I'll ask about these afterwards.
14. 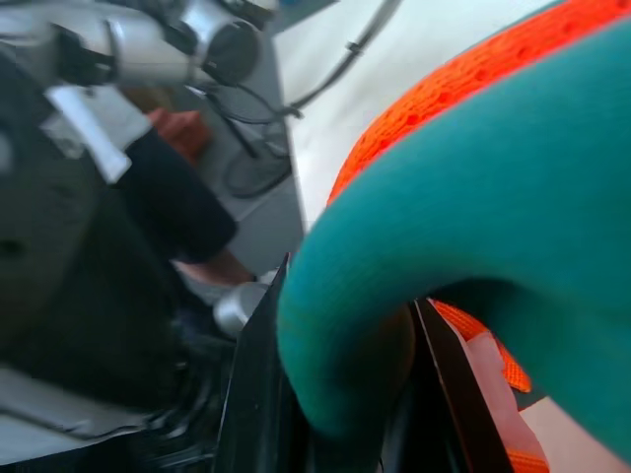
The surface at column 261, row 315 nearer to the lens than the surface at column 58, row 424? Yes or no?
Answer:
Yes.
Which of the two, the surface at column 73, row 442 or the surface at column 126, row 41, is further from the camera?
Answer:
The surface at column 126, row 41.
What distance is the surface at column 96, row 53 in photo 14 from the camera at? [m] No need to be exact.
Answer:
0.31 meters.
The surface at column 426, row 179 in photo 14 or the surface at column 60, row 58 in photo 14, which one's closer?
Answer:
The surface at column 426, row 179 in photo 14.
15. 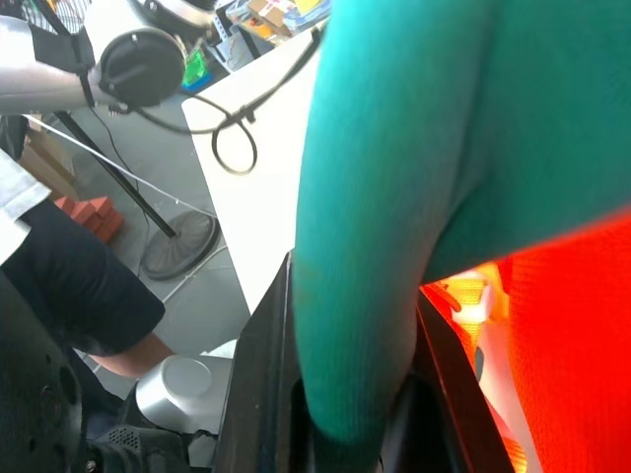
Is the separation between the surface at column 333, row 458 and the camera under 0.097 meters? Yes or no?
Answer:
Yes.
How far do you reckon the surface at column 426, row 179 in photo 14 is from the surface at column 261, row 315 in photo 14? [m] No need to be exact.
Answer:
0.04 meters.
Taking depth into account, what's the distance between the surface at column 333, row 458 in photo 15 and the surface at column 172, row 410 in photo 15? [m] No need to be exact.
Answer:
0.36 meters.
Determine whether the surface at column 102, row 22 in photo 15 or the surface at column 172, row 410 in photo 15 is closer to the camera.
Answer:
The surface at column 102, row 22 in photo 15.
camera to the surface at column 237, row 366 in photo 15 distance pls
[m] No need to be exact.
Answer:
0.06 meters.
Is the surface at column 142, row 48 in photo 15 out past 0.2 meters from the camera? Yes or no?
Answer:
Yes.
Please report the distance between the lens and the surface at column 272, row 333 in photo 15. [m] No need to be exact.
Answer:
0.07 meters.
